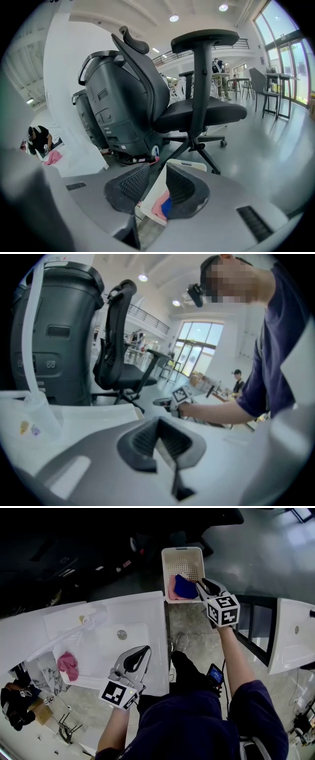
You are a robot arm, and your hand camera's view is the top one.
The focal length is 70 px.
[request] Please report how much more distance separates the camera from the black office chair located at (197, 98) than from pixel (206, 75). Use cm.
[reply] about 5.3 centimeters
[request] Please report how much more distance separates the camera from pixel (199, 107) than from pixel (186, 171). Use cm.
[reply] about 15.9 centimeters
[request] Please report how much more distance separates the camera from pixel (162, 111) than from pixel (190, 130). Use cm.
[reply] about 12.2 centimeters
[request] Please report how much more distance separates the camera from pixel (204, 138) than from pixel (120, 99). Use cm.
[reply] about 11.8 centimeters
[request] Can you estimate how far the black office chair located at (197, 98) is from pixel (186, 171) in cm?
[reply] about 23.6 centimeters
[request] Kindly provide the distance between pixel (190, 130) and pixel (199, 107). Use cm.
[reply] about 10.7 centimeters
